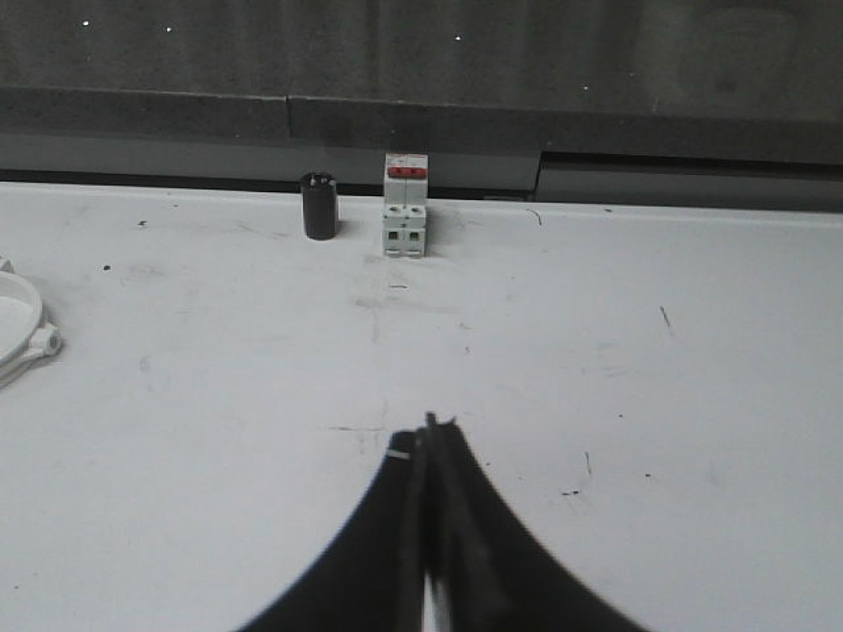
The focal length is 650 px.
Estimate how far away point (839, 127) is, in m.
0.555
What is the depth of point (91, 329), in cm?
47.1
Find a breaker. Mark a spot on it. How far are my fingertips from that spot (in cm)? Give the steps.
Where the fingertips would meet: pixel (433, 478), depth: about 11.7 cm
Breaker: pixel (405, 170), depth: about 51.7 cm
Ahead = object depth - fingertip depth = 51.7 - 11.7 = 40.0 cm
Right of the fingertips: about -1.3 cm
Down from the fingertips: about -13.6 cm
Distance = sqrt(ahead^2 + right^2 + down^2) = sqrt(40.0^2 + (-1.3)^2 + (-13.6)^2) = 42.3 cm
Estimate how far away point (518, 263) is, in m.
0.550
